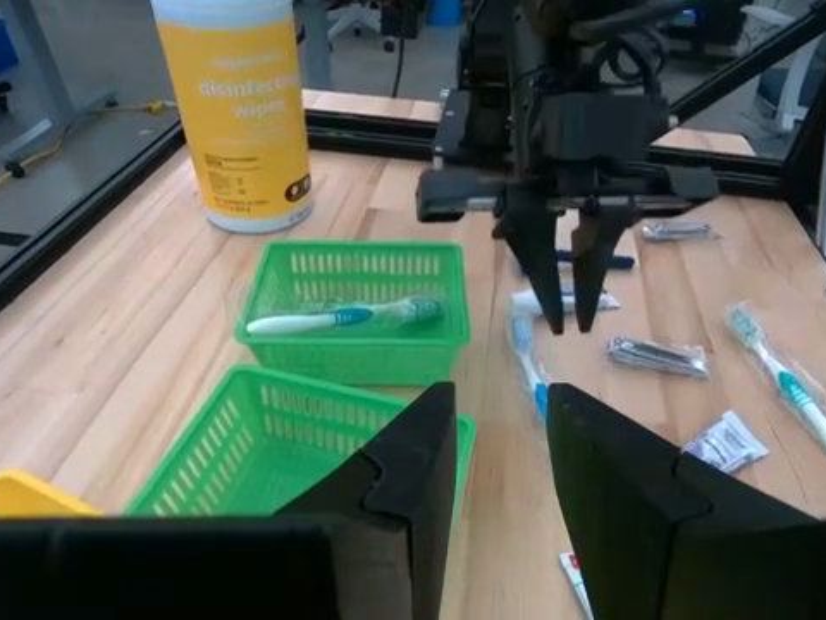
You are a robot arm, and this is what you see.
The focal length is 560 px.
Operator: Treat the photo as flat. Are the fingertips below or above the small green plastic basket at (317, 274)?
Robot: below
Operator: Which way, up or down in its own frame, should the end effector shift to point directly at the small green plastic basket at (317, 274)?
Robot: down
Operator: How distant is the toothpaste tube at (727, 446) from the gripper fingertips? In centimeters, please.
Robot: 31.6 centimeters
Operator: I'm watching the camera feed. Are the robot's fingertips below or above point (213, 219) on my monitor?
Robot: below
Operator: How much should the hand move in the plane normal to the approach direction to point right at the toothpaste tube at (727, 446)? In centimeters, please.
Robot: 17.0 centimeters to the right / 15.2 centimeters down
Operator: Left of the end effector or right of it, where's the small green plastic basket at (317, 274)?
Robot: left
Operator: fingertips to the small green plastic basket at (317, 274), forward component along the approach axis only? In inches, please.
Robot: 12.8 inches
